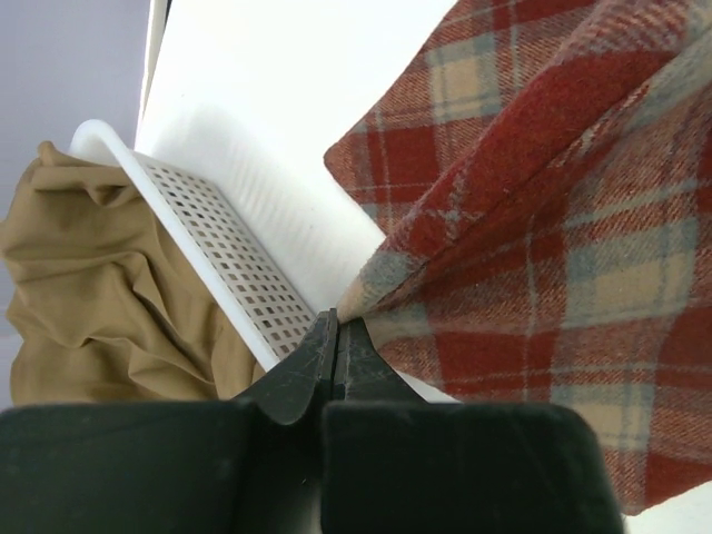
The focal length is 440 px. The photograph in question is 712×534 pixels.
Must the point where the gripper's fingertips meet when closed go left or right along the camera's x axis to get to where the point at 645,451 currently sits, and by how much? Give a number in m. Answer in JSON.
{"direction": "right", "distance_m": 0.144}

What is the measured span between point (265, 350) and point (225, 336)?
4.32 inches

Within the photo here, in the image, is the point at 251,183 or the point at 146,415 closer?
the point at 146,415

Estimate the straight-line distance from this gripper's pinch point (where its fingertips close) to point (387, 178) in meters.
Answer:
0.166

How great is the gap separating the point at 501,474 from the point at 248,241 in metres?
0.328

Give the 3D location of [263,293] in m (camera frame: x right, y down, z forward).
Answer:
(-0.065, 0.013, 0.295)

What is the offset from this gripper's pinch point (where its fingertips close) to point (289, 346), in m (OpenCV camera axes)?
(-0.037, 0.029, 0.119)

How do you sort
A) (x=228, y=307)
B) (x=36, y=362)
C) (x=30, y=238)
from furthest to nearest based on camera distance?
(x=36, y=362) → (x=30, y=238) → (x=228, y=307)

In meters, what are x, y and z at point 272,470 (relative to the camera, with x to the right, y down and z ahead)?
(-0.010, 0.023, 0.050)

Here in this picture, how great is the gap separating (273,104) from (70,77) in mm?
209

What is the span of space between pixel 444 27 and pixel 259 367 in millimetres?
253

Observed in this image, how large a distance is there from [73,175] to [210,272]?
0.479 ft

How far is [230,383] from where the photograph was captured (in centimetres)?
34.0

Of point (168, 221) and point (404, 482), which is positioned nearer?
point (404, 482)

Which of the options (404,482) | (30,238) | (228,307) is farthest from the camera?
(30,238)

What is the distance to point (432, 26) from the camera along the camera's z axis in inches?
10.47

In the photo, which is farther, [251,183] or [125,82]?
[125,82]

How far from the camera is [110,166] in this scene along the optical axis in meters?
0.325

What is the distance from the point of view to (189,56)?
39.0cm

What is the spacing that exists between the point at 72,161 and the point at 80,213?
0.136 feet

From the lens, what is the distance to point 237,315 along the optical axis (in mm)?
250

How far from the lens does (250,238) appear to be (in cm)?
34.9

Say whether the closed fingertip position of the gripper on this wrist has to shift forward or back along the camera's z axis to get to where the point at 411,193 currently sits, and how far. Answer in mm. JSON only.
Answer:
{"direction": "forward", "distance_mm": 136}

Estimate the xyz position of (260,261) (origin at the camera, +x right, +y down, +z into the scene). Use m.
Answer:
(-0.075, -0.009, 0.331)

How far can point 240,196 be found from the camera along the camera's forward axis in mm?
382

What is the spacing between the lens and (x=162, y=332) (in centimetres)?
37.7

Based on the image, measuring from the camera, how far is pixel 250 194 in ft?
1.230
